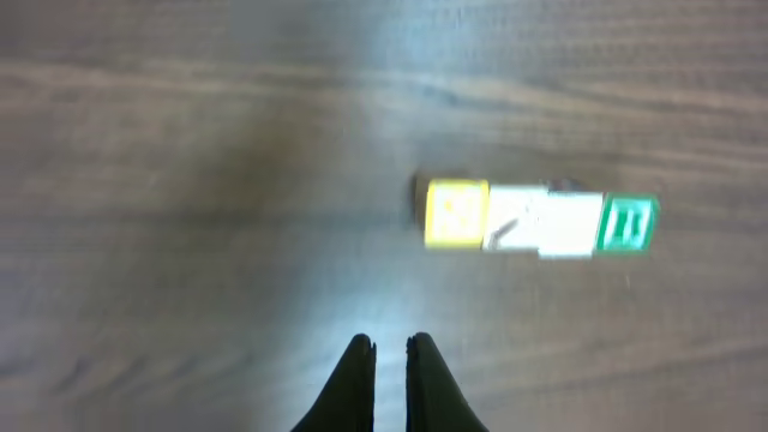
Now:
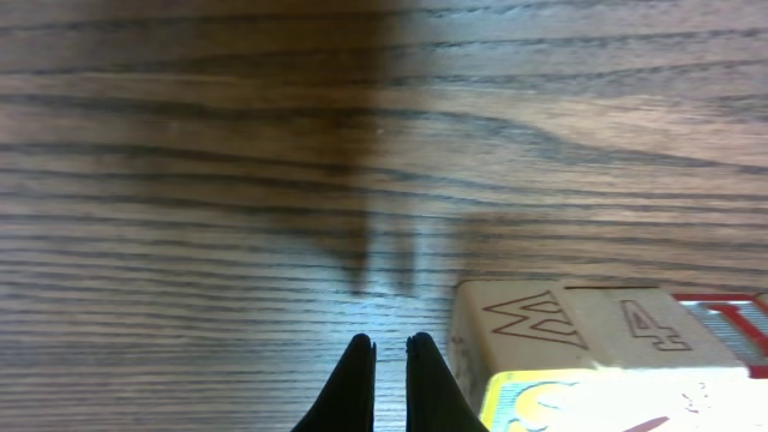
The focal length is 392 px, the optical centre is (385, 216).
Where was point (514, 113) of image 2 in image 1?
[436, 83]
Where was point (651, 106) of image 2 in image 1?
[495, 80]
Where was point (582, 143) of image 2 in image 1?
[468, 97]
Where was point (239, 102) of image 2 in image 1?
[319, 77]
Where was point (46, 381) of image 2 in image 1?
[195, 235]
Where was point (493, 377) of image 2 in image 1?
[431, 188]
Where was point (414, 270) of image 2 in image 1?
[396, 164]
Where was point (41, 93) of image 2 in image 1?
[238, 72]
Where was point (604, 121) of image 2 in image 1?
[476, 87]
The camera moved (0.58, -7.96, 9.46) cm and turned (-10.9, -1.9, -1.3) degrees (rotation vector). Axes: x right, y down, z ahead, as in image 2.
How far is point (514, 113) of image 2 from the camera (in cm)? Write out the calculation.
Match in image 1: (436, 83)
Lens distortion: small
With the camera's turn undone = (436, 83) rotated by (10.9, 1.9, 1.3) degrees = (459, -7)
Shift in y = -7 − 113 = -120 px
Pixels from centre = -7 − 216 = -223 px
Depth = (focal length × move down − pixels from centre × move ahead) ÷ shift = (392 × (-7.96) − (-223) × 9.46) ÷ (-120) = (-3120.32 − (-2109.58)) ÷ (-120) = -1010.74 ÷ (-120) = 8.4 cm
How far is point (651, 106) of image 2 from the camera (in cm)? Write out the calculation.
Match in image 1: (495, 80)
Lens distortion: small
With the camera's turn undone = (495, 80) rotated by (10.9, 1.9, 1.3) degrees = (524, -10)
Shift in x = 524 − 651 = -127 px
Pixels from centre = 524 − 385 = 139 px
Depth = (focal length × move right − pixels from centre × move ahead) ÷ shift = (392 × 0.58 − 139 × 9.46) ÷ (-127) = (227.36 − 1314.94) ÷ (-127) = -1087.58 ÷ (-127) = 8.6 cm
